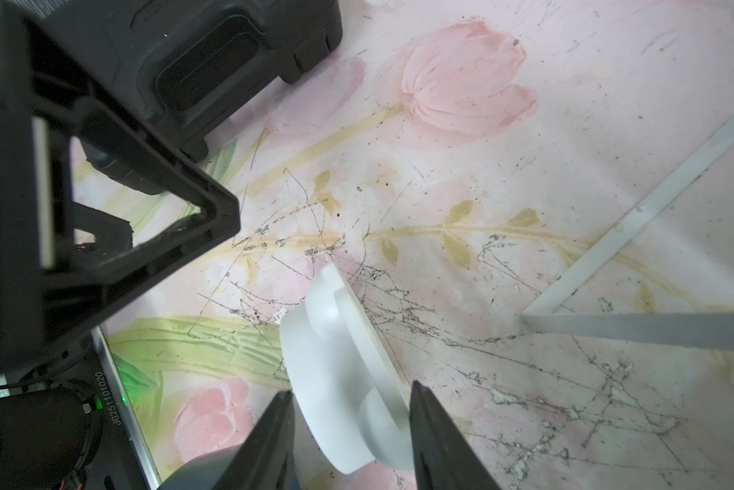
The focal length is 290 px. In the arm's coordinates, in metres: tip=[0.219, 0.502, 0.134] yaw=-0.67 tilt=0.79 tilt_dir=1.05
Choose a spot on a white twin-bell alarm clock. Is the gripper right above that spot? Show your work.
White twin-bell alarm clock: at (337, 367)
Going straight down, the gripper lands at: (358, 393)
Offset right in the image: about -0.009 m
Offset up in the image: about 0.008 m
Image right, in the arm's axes = (cos(yaw), sin(yaw)) = (cos(-0.67), sin(-0.67)) = (0.784, -0.621)
Image up, in the arm's axes = (-sin(yaw), cos(yaw)) = (0.621, 0.784)
Move = offset right * image right + offset up * image up = -0.009 * (0.784, -0.621) + 0.008 * (0.621, 0.784) = (-0.002, 0.012) m
Goal = tip + move = (0.219, 0.502) + (-0.002, 0.012) = (0.217, 0.514) m
Distance to move = sqrt((-0.002)^2 + 0.012^2) = 0.012 m
Lined up (within 0.02 m)? 0.012 < 0.02, so yes
